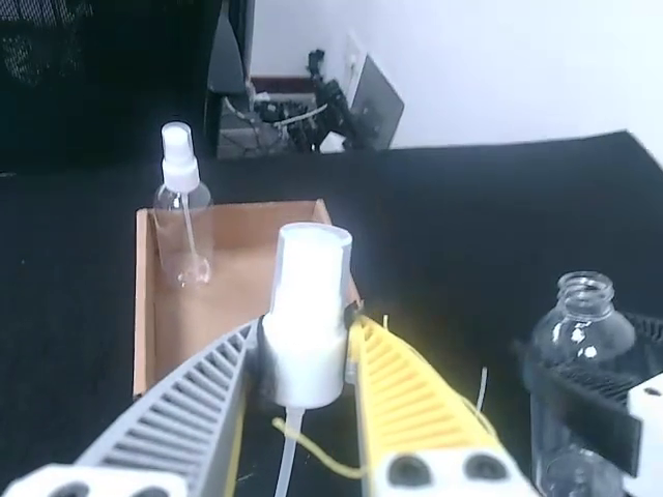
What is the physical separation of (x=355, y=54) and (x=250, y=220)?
1.075 m

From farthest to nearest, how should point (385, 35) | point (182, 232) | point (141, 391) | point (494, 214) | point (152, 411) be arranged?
point (385, 35) > point (494, 214) > point (182, 232) > point (141, 391) > point (152, 411)

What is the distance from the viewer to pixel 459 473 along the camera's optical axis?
0.074m

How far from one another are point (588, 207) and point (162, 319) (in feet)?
1.730

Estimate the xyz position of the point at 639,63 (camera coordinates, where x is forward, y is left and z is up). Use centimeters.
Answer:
(65.6, -44.6, 24.9)

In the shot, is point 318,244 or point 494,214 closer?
point 318,244

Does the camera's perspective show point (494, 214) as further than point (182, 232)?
Yes

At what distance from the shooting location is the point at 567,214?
58.1 centimetres

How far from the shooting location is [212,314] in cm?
39.4

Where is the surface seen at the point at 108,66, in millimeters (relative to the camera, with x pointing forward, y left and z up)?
(562, 253, 209)

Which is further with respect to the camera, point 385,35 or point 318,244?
point 385,35

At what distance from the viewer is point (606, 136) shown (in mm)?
730

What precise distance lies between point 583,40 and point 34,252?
790 mm

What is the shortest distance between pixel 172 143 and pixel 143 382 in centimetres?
14.8

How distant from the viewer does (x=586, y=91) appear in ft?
2.423

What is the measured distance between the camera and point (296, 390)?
0.408 ft

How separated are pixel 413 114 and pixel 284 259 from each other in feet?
3.615

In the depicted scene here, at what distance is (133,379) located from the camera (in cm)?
35.0

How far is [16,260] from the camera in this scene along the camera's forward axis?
400 millimetres

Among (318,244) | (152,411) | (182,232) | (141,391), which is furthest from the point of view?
(182,232)

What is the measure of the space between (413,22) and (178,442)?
3.798 feet

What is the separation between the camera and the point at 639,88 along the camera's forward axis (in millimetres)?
665

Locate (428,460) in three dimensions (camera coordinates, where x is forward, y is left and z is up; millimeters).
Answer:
(76, -17, -35)
